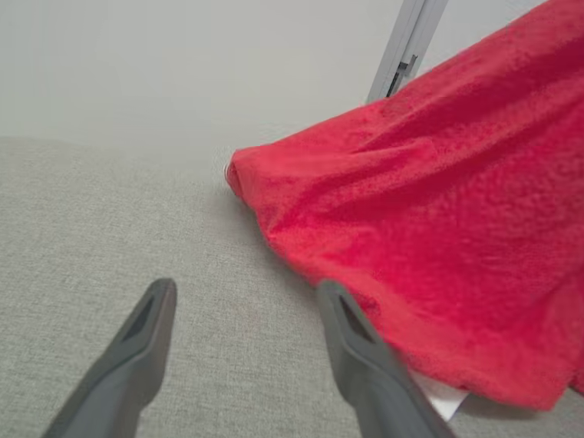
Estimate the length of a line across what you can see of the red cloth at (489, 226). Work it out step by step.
Actual span: about 20.9 cm
Endpoints: (489, 37), (489, 396)
Span in pixels = 396 - 37 = 359 px
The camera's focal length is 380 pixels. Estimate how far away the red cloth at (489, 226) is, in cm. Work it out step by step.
Distance = focal length * actual span / span in pixels = 380 * 20.9 / 359 = 22.1 cm
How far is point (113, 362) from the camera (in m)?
0.076
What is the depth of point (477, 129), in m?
0.229
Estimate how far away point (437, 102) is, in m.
0.230
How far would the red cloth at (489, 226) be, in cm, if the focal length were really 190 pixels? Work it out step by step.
Distance = focal length * actual span / span in pixels = 190 * 20.9 / 359 = 11.1 cm
